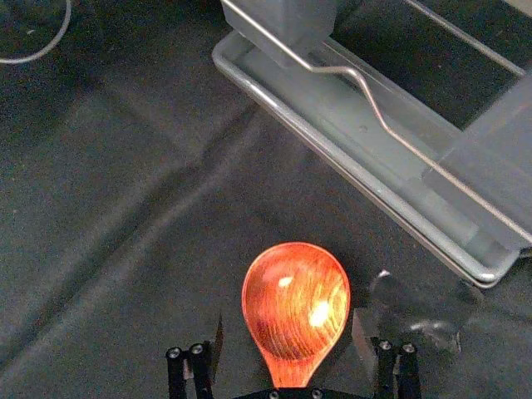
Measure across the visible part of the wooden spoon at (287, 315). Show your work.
Actual span ≈ 5.9 cm
Edges: (243, 315), (347, 315)
Apparent span = 347 − 243 = 104 px
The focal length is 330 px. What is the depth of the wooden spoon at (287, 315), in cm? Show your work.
Depth = focal length × actual span ÷ apparent span = 330 × 5.9 ÷ 104 = 18.7 cm
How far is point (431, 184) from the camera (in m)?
0.170
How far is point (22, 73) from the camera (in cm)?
26.1
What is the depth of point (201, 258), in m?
0.215
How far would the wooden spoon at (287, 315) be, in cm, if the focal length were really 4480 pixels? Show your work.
Depth = focal length × actual span ÷ apparent span = 4480 × 5.9 ÷ 104 = 254.2 cm
